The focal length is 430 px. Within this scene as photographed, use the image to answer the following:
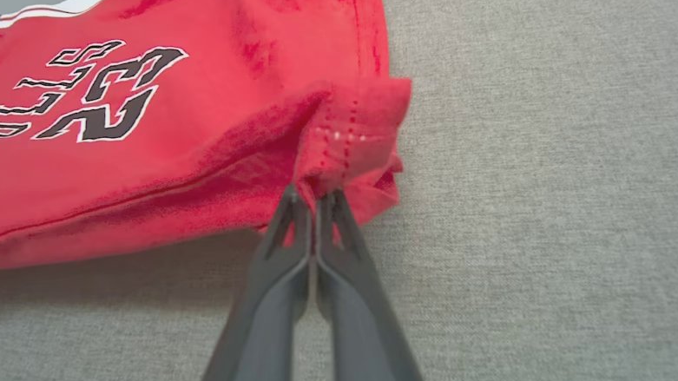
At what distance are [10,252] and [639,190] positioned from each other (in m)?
0.26

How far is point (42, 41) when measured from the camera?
0.34 metres

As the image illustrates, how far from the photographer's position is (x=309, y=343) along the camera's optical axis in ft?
0.53

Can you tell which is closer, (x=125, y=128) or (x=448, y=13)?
(x=125, y=128)

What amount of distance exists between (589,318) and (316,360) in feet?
0.30

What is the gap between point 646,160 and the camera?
177mm

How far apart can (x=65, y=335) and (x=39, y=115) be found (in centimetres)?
15.8

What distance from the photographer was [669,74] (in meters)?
0.20

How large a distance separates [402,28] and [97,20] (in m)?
0.27

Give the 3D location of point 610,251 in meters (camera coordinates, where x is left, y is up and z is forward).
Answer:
(-0.095, -0.021, 0.160)

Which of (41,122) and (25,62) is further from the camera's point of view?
(25,62)

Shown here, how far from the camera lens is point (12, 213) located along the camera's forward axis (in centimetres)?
18.2

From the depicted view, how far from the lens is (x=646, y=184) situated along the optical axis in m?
0.17

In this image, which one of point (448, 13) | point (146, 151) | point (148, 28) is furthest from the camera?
point (148, 28)

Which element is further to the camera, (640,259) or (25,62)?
(25,62)

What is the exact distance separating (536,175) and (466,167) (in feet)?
0.09

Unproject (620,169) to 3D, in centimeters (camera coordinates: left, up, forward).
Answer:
(-11.1, 0.9, 17.7)

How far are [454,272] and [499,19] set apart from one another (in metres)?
0.16

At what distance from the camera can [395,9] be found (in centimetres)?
27.3

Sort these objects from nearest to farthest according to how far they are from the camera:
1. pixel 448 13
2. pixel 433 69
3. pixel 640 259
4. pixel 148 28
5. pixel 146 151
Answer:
pixel 640 259 → pixel 146 151 → pixel 433 69 → pixel 448 13 → pixel 148 28

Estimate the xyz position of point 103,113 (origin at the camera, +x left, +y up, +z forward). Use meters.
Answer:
(0.140, 0.046, 0.239)

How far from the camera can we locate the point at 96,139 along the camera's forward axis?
8.59 inches

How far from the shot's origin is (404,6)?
27.4 centimetres
